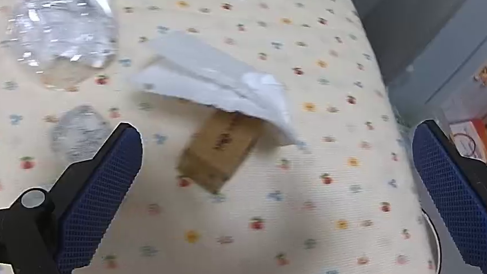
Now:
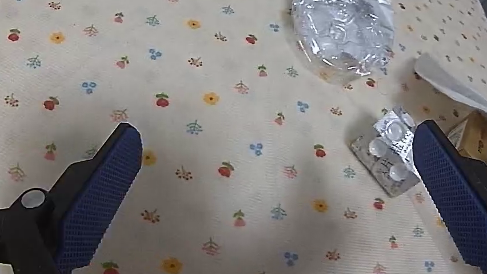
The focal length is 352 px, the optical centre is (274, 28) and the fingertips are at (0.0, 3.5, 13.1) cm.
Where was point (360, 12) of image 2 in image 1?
[75, 7]
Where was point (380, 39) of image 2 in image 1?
[99, 31]
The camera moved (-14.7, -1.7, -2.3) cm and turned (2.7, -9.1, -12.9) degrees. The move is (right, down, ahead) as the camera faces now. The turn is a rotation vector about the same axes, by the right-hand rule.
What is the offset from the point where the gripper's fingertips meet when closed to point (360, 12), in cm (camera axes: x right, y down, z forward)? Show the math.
Match in image 1: (75, 7)
Lens distortion: too large to triangulate
Estimated depth ~ 23.5 cm
Right of the camera ~ 5.9 cm
Down from the camera ~ -1.1 cm
Offset = (right, down, depth) - fingertips = (5.9, -1.1, 23.5) - (0.0, 3.5, 13.1) = (5.9, -4.6, 10.4) cm
Between the fingers? no
